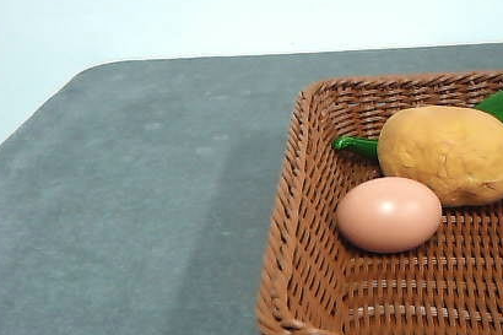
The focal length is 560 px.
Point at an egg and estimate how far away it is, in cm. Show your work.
Position in the image: (388, 215)
Endpoints: (336, 214), (441, 214)
Size in pixels = 441 − 336 = 105 px
Actual size ≈ 5.9 cm
Distance = focal length × actual size ÷ size in pixels = 560 × 5.9 ÷ 105 = 31.5 cm
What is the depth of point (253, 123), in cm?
52.9
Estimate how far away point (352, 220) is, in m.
0.308
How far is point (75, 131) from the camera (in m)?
0.529
